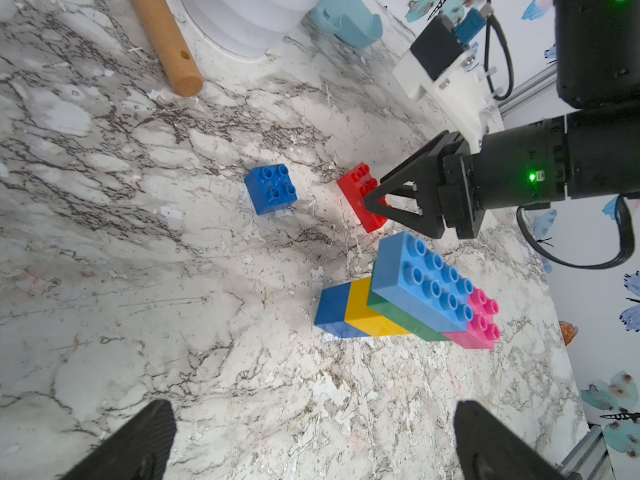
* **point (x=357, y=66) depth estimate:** 40.4 cm
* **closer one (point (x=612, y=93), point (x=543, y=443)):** Point (x=612, y=93)
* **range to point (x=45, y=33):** 18.4 cm
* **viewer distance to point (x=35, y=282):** 14.9 cm
